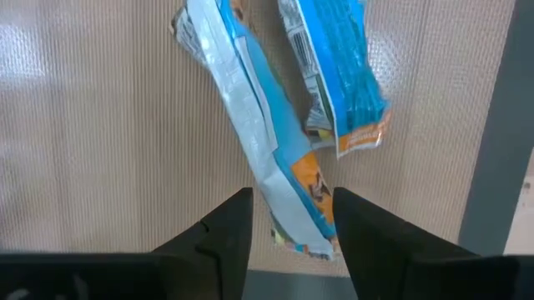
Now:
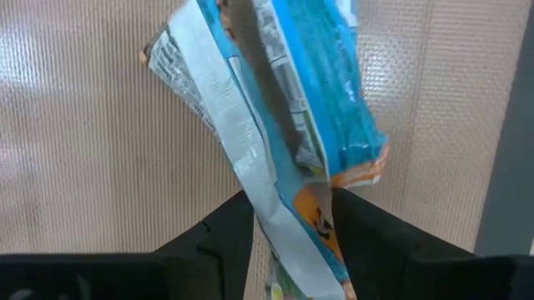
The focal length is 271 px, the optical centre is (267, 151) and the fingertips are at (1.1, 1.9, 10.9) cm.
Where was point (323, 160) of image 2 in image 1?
[332, 121]
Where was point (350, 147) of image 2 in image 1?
[356, 108]
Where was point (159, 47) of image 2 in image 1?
[181, 23]
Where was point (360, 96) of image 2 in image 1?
[367, 60]
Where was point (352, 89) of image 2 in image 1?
[359, 54]
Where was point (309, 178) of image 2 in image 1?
[317, 143]
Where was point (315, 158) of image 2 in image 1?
[325, 119]
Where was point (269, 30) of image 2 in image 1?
[288, 2]
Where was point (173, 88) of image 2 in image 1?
[197, 61]
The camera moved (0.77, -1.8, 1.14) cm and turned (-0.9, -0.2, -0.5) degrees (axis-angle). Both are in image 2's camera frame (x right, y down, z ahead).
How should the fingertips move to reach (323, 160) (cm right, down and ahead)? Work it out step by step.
In image 1: (332, 121)
Lens distortion: small
With the camera's turn undone = (332, 121) rotated by (0.9, 0.2, 0.5) degrees = (333, 117)
Disparity in y = 117 - 160 = -43 px
Pixels from centre = 117 - 151 = -34 px
Depth = (focal length * move down - pixels from centre * move ahead) / disparity = (271 * (-1.8) - (-34) * 1.14) / (-43) = (-487.8 - (-38.76)) / (-43) = -449.04 / (-43) = 10.4 cm
Right of the camera = (x - centre x) * depth / focal length = (323 - 267) * 10.4 / 271 = 2.1 cm
Down from the camera = (y - centre y) * depth / focal length = (160 - 151) * 10.4 / 271 = 0.3 cm
From the fingertips = (right, down, depth) - fingertips = (2.1, 0.3, 10.4) - (1.1, 1.9, 10.9) = (1.0, -1.6, -0.5) cm
Between the fingers? maybe
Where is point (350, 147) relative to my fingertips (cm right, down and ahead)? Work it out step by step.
In image 1: (356, 108)
Lens distortion: small
With the camera's turn undone = (356, 108) rotated by (0.9, 0.2, 0.5) degrees = (358, 104)
Disparity in y = 104 - 147 = -43 px
Pixels from centre = 104 - 151 = -47 px
Depth = (focal length * move down - pixels from centre * move ahead) / disparity = (271 * (-1.8) - (-47) * 1.14) / (-43) = (-487.8 - (-53.58)) / (-43) = -434.22 / (-43) = 10.1 cm
Right of the camera = (x - centre x) * depth / focal length = (350 - 267) * 10.1 / 271 = 3.1 cm
Down from the camera = (y - centre y) * depth / focal length = (147 - 151) * 10.1 / 271 = -0.1 cm
From the fingertips = (right, down, depth) - fingertips = (3.1, -0.1, 10.1) - (1.1, 1.9, 10.9) = (2.0, -2.0, -0.8) cm
Between the fingers? no
